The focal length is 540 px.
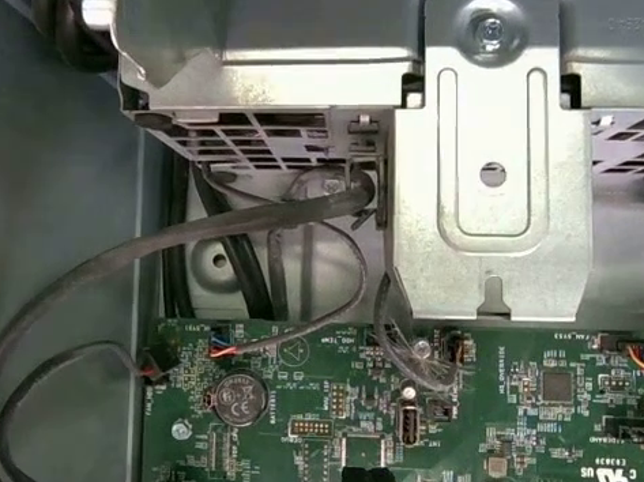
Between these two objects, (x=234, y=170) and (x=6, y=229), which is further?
(x=234, y=170)

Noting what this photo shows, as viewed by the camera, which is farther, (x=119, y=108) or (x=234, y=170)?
(x=234, y=170)

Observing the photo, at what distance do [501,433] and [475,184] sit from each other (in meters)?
0.120

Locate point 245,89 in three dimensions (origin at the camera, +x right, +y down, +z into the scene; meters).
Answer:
(-0.020, -0.039, 0.140)

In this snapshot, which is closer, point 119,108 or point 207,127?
point 207,127

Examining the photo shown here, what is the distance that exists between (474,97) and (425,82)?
0.013 metres

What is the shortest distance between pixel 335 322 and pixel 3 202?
0.422 ft

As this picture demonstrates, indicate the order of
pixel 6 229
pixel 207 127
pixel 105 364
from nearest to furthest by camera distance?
pixel 6 229 < pixel 207 127 < pixel 105 364

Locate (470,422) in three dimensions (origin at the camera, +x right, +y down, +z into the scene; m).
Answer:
(0.057, 0.070, 0.208)

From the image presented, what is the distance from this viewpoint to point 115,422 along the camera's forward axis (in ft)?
0.643

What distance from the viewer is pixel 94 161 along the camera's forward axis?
0.178m

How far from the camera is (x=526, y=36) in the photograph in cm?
13.4

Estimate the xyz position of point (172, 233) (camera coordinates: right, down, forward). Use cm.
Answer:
(-3.7, -0.2, 13.2)

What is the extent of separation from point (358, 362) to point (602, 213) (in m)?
0.119

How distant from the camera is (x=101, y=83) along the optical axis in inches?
7.17

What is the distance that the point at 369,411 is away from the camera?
0.689ft

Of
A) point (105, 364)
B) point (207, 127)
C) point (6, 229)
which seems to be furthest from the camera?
point (105, 364)

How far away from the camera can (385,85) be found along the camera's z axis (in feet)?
0.451

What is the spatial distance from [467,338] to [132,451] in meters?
0.138

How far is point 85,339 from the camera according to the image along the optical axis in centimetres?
17.4

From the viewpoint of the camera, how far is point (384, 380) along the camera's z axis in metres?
0.211

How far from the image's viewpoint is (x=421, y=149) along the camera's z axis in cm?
13.4
